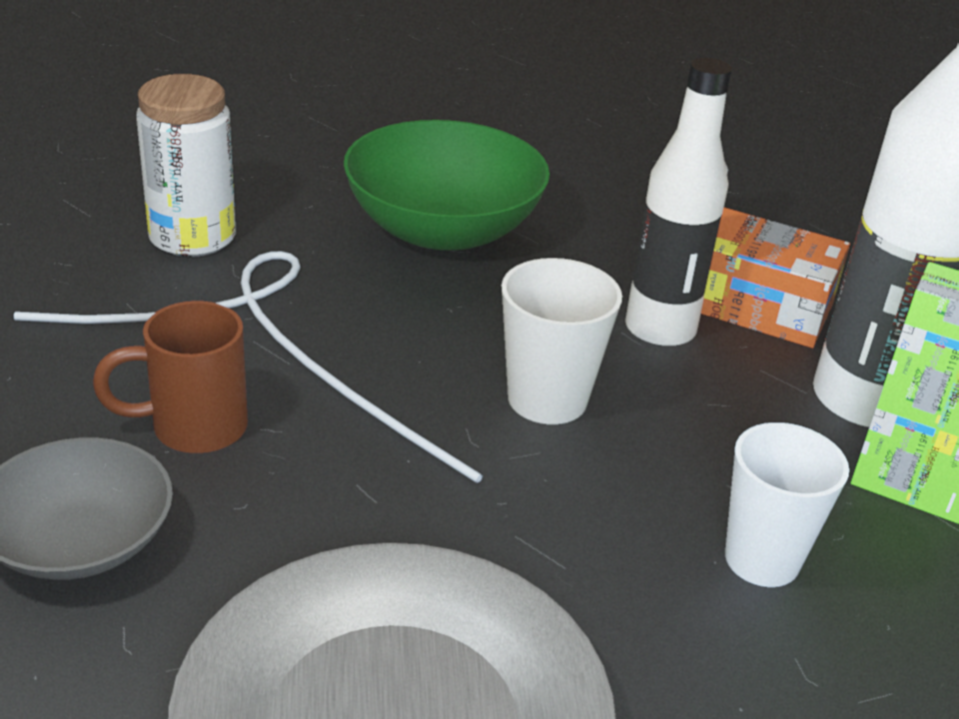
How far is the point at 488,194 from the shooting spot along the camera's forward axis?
3.845ft

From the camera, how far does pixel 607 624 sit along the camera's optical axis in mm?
767

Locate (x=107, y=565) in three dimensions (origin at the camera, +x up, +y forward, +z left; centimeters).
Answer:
(-12.4, 73.9, 22.3)

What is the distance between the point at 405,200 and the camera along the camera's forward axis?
1.17m

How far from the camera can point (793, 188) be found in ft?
4.12

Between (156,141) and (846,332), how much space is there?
1.857ft

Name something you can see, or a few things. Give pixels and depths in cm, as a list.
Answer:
- cup (773, 514): 75.8 cm
- mug (187, 384): 83.2 cm

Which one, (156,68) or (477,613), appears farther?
(156,68)

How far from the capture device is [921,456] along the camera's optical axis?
2.794ft

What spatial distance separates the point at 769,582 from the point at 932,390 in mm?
170

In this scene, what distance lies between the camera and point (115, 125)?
126.0 cm

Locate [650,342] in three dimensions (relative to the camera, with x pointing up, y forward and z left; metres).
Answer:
(0.014, 1.017, -0.141)

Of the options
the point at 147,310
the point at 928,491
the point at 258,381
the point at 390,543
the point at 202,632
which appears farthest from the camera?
the point at 147,310

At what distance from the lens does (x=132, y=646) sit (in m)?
0.73

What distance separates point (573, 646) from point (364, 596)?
5.21 inches

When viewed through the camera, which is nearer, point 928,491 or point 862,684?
point 862,684

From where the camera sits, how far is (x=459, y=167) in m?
1.19

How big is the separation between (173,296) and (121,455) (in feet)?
0.76
